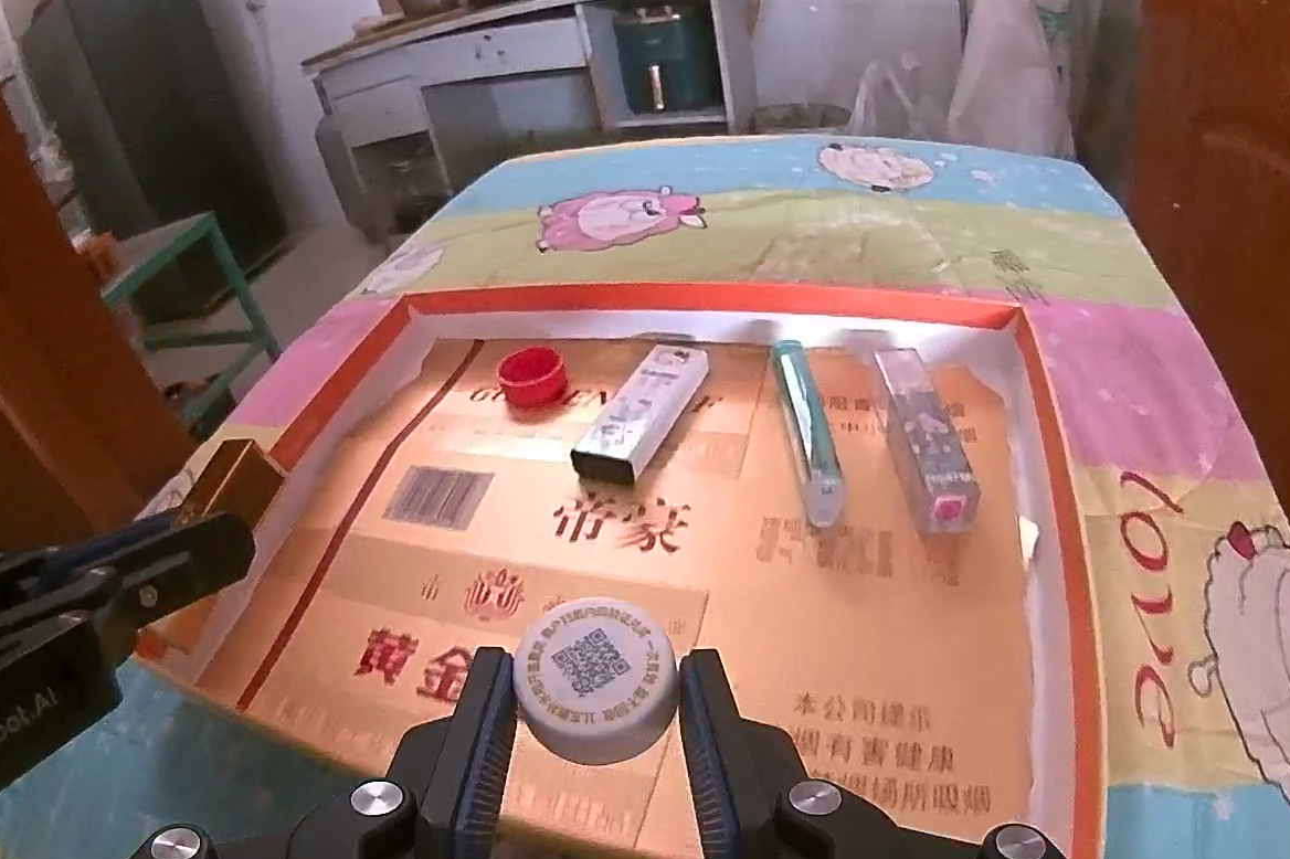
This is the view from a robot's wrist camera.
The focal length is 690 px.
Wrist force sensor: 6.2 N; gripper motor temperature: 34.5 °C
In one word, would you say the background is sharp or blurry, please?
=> Blurry
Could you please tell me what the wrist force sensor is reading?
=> The wrist force sensor is reading 6.2 N.
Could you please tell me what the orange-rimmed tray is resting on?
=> The tray is on a table covered with a colourful cartoon-patterned cloth.
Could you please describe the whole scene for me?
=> A shallow orange-rimmed tray holding several small items sits on a table covered with a colourful cartoon-sheep cloth. A gripper at the bottom of the view is around a round white lid, and another dark gripper at the left is by a small gold-brown block. Behind the table are a desk with shelves, a green-framed stool and some pale plastic bags.
Estimate depth: the white cap at (596,691). Use m. Roughly is fine. Answer in a sentence.
=> The white cap at (596,691) appears at a camera distance of 0.11 m.
the red cap at (534,377), width
Use m. Roughly is fine. Answer in a sentence.
=> The red cap at (534,377) measures 0.03 m across.
